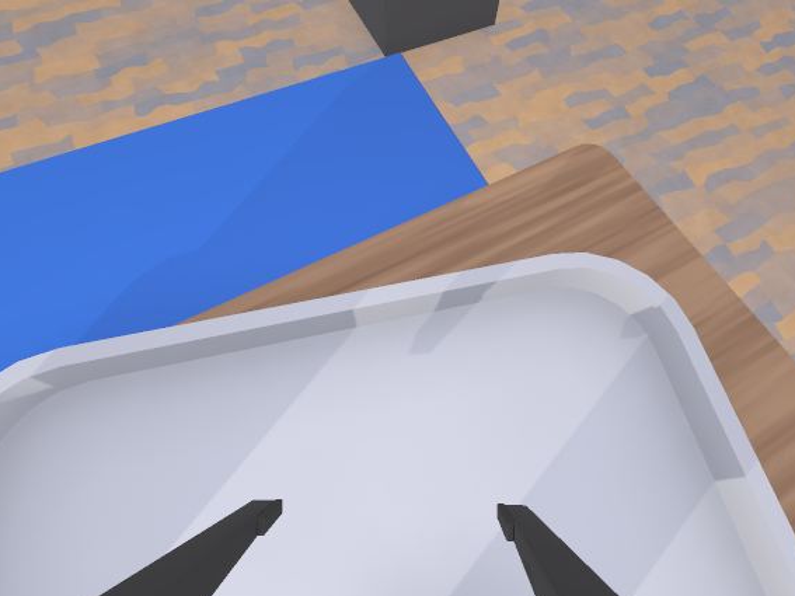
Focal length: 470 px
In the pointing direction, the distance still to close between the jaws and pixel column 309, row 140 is 4 in.
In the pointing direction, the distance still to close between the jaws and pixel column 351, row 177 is 3 in.
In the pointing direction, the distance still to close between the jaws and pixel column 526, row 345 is 2 in.
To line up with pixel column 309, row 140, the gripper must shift left.
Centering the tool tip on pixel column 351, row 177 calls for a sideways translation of 1 in left.
